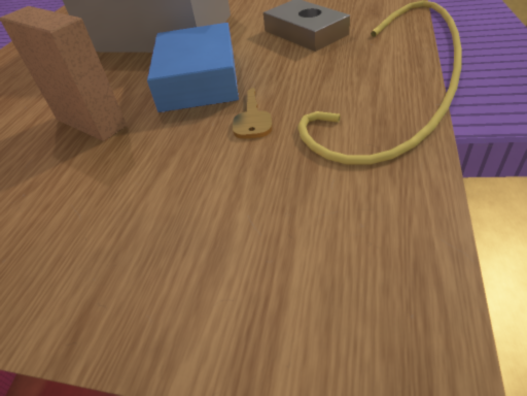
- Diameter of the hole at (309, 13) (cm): 1.9 centimeters
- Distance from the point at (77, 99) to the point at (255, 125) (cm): 10.6 centimeters
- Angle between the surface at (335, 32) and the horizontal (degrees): 90 deg
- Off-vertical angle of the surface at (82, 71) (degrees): 0 deg
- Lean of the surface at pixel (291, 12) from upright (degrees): 90 deg
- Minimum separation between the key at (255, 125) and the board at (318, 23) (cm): 6.9 centimeters
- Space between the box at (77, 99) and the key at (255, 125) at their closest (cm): 7.2 centimeters
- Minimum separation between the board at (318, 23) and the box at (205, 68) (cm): 4.3 centimeters
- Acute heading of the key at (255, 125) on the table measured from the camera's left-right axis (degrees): 90 deg
